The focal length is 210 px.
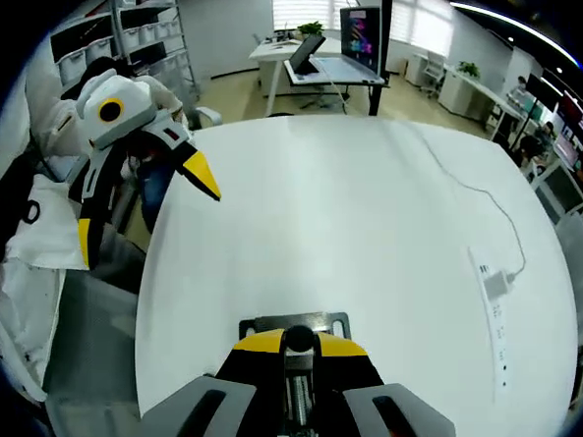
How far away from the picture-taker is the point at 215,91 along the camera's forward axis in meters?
2.760

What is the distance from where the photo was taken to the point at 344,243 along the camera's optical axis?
0.971 feet

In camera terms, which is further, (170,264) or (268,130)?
(268,130)

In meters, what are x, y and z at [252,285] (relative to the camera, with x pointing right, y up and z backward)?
(-0.053, -0.089, -0.265)

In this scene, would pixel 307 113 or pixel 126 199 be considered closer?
pixel 126 199

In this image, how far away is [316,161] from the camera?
40.5 centimetres

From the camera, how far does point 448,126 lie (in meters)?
1.980

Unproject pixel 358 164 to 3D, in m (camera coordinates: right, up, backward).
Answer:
(0.134, 0.110, -0.396)

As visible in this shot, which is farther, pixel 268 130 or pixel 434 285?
pixel 268 130

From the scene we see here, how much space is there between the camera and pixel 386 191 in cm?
35.4

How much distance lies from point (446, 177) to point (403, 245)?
0.249 m

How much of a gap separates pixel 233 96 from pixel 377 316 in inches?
120.93

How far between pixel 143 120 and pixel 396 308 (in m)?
0.375

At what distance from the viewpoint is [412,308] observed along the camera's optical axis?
0.757ft

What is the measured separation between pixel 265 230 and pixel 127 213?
1.516 m

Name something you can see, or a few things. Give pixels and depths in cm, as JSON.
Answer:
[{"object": "small dark stopper", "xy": [299, 340], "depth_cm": 10.4}]

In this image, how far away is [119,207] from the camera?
1161mm

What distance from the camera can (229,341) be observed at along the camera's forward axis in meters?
0.221
